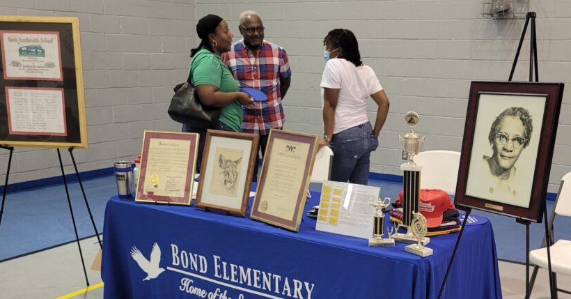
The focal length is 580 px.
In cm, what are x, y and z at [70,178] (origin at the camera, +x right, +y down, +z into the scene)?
(-213, 29, 574)

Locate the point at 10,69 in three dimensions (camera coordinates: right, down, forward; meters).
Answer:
(-1.40, -0.41, 2.95)

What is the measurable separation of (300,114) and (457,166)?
3.42m

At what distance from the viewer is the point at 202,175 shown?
7.48 ft

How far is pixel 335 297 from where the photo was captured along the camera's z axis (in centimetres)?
187

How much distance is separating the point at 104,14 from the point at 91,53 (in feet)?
1.41

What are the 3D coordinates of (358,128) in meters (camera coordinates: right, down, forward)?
(0.40, -0.12, 3.20)

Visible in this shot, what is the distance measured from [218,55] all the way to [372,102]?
2.70 m

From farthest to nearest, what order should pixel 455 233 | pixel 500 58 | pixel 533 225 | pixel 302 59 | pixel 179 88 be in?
pixel 302 59
pixel 500 58
pixel 533 225
pixel 179 88
pixel 455 233

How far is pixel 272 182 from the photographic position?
2.08 metres

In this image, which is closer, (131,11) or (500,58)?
(500,58)

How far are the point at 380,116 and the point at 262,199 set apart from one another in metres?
1.50

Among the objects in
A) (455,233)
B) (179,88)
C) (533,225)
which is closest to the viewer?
(455,233)

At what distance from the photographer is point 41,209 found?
15.6ft

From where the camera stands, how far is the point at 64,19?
9.49 feet

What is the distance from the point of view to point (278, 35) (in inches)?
240

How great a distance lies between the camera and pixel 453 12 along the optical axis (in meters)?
5.06

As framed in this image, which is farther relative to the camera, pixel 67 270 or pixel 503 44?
pixel 503 44

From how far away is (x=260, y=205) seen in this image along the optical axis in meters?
2.12

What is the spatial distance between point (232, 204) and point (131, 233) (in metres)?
0.51

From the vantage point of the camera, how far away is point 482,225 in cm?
208

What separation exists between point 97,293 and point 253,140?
1.42 m

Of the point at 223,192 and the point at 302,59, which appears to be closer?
the point at 223,192
